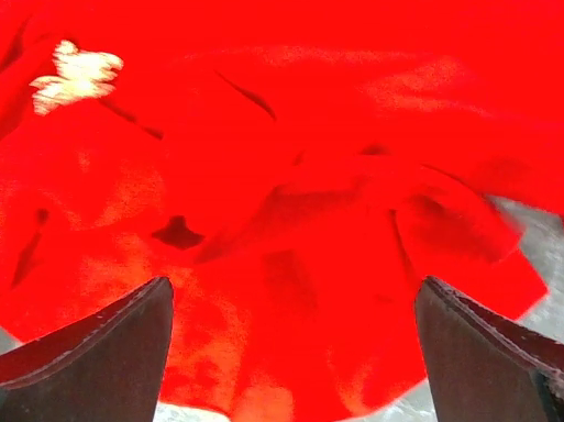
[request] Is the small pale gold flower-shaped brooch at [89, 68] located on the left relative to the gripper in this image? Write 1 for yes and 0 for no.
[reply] 1
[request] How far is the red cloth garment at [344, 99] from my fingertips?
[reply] 8.4 cm
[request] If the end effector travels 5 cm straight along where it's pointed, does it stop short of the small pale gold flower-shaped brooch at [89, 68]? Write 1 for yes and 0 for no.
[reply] 1
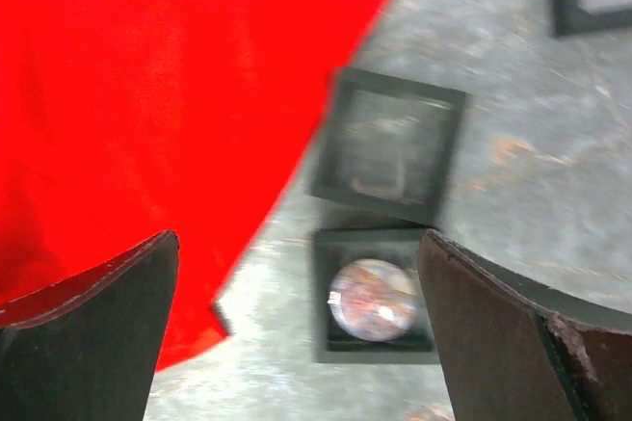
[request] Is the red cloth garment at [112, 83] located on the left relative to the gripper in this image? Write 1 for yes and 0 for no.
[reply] 1
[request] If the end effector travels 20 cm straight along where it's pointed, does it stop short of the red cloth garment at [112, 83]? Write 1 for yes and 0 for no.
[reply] 0
